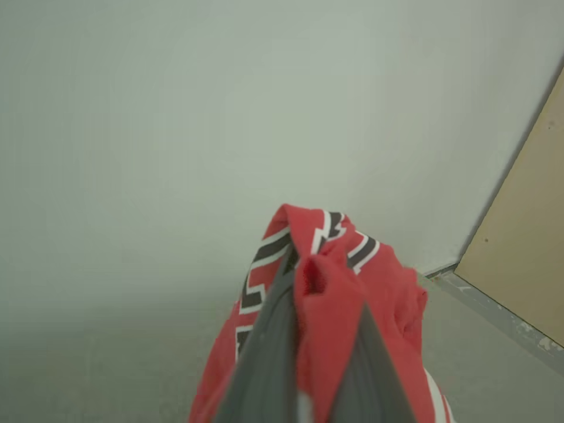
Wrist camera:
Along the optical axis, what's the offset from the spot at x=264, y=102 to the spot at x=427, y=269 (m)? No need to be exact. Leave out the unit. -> 0.58
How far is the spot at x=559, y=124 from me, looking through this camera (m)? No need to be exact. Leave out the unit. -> 0.86
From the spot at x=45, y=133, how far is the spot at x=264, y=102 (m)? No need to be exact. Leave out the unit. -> 0.28
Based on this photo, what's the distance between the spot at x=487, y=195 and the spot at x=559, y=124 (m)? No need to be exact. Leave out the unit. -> 0.33
